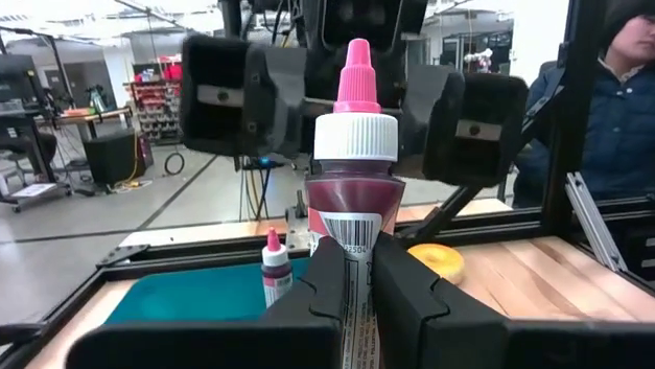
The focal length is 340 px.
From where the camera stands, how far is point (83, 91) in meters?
4.364

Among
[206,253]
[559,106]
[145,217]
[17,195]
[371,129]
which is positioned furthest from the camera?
[17,195]

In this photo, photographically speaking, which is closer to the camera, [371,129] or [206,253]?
[371,129]

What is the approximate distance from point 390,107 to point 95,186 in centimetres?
436.5

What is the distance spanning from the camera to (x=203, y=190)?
11.586 ft

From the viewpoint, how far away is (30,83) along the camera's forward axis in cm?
338.6

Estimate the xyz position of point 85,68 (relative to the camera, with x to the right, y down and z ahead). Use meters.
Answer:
(-3.135, -1.500, 4.349)

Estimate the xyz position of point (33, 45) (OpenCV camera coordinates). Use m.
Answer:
(-3.510, -1.662, 4.030)

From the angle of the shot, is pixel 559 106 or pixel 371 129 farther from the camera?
pixel 559 106

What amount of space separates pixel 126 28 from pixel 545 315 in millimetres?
5584

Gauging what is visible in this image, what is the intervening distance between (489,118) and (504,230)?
1.399 feet

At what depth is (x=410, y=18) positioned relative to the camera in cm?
18.9

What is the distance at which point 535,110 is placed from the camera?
0.492 m

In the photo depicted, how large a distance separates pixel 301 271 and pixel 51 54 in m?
5.306

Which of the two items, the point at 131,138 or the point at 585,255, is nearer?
the point at 585,255

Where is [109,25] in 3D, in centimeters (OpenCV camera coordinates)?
(-289.5, -210.6, 446.5)

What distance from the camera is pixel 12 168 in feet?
11.837

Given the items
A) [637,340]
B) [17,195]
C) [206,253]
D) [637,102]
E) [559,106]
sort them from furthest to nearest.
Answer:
[17,195]
[637,102]
[206,253]
[559,106]
[637,340]

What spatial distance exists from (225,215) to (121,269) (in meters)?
2.428

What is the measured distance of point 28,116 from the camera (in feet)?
11.293

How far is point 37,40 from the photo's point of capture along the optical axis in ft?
13.258

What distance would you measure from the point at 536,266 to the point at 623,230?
20.7cm

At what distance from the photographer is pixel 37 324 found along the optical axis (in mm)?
388
